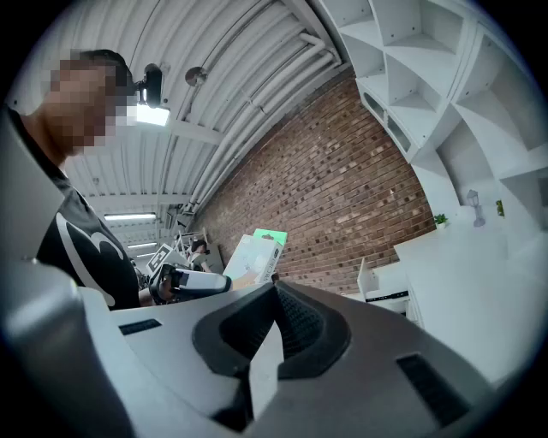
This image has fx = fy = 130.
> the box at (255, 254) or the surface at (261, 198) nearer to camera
The box at (255, 254) is nearer.
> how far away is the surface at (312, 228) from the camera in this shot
Around 130.3 cm.
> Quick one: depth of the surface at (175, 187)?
Approximately 259.4 cm.
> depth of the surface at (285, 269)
Depth: 156.1 cm.
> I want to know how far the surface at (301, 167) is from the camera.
134.4 cm from the camera.
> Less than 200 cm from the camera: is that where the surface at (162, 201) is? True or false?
False.
